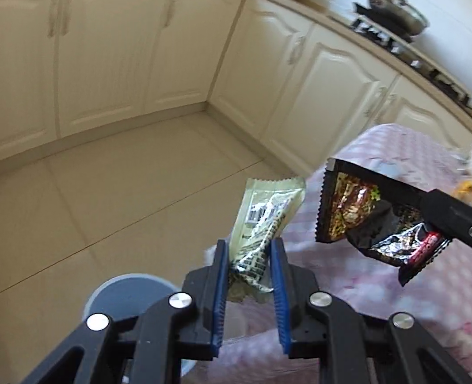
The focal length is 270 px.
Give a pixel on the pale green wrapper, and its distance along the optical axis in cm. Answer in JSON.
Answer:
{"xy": [262, 224], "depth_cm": 13.7}

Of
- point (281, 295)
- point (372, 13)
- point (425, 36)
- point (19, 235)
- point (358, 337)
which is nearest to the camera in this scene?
point (358, 337)

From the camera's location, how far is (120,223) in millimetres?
900

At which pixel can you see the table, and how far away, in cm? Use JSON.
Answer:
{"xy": [391, 282], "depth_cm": 18.6}

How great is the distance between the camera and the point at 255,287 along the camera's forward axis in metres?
0.118

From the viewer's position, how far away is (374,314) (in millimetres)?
185

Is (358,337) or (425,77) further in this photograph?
(425,77)

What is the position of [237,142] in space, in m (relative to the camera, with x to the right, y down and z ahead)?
(0.008, -0.264, 1.460)

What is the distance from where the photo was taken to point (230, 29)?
118.7 centimetres

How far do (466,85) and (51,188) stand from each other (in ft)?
6.568

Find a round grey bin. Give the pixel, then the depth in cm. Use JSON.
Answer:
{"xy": [122, 292], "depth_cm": 54.3}

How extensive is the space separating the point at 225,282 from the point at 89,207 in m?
0.954

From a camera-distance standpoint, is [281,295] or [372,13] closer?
[281,295]

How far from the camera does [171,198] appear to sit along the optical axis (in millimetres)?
1055

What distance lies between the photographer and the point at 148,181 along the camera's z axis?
3.515 ft

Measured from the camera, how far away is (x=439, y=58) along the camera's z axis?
1.021 metres

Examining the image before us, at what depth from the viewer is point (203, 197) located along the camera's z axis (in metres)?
1.118

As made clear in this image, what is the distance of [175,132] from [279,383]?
3.966ft

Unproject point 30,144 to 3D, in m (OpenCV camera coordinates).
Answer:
(-0.816, -0.175, 0.842)

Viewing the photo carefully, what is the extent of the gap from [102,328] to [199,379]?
0.600 m
